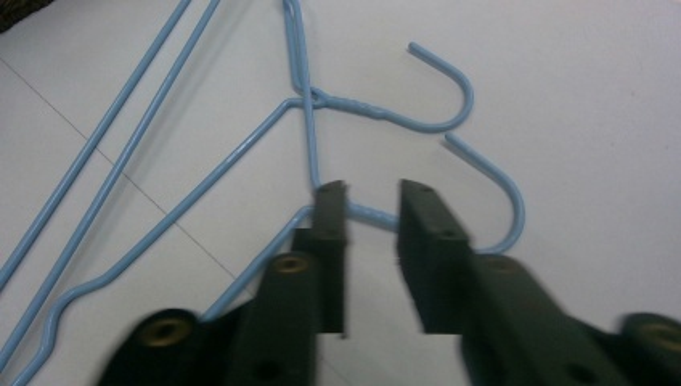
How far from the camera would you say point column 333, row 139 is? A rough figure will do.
About 19 cm.
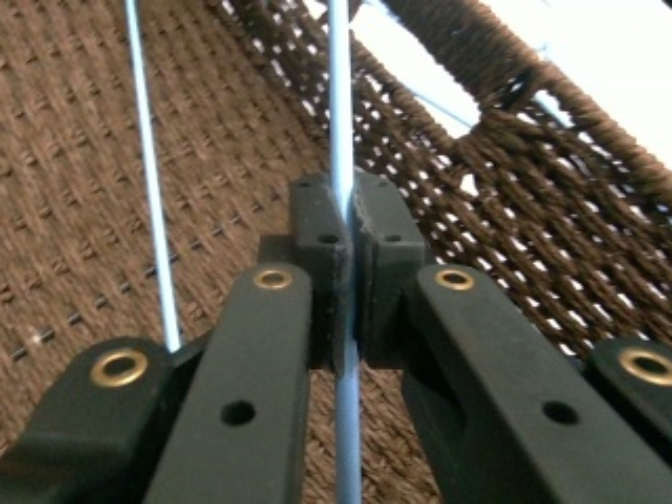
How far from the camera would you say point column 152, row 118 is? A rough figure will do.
About 22 cm.
